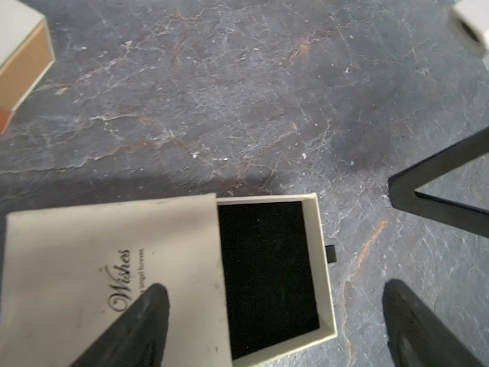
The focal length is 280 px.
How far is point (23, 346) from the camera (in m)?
0.092
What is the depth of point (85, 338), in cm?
10.1
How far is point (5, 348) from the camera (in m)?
0.090
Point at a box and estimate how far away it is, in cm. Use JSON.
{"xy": [233, 254], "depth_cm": 14.8}
